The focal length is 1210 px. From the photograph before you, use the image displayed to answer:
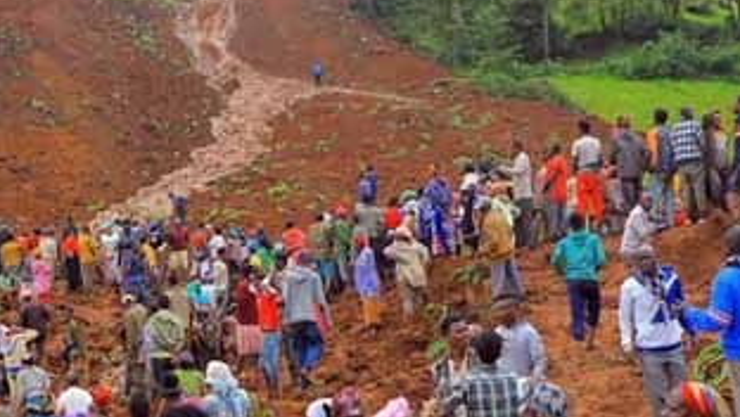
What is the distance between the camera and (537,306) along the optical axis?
1373cm

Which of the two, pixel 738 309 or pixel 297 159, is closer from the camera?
pixel 738 309

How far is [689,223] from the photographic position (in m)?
14.7

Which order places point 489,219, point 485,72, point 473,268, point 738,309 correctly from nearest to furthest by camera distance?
1. point 738,309
2. point 489,219
3. point 473,268
4. point 485,72

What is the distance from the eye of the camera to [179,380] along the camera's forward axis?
8393mm

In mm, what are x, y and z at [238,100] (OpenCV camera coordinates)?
(-3894, -3199, 35756)

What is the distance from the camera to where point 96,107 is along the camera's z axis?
32.2 meters

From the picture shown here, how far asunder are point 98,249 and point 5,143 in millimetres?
10851

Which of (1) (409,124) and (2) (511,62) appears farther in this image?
(2) (511,62)

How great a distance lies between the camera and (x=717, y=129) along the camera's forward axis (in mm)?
14655

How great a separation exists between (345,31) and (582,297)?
3161 centimetres

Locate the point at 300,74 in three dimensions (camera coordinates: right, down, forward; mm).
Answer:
(-2221, -4260, 38497)

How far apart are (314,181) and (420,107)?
689 centimetres

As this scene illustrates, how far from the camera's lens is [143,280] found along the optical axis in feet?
54.0

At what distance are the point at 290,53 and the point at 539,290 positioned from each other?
88.9 feet

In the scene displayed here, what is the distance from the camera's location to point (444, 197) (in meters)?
16.3

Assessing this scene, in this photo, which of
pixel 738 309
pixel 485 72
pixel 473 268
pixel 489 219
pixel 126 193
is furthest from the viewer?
pixel 485 72

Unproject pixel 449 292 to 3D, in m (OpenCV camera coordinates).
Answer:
(0.94, 1.01, 14.88)

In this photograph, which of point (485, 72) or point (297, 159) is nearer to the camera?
point (297, 159)

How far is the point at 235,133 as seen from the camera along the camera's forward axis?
3256cm

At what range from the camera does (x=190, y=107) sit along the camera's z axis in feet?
112

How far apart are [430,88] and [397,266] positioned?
74.3 feet

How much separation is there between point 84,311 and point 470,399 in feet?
38.5
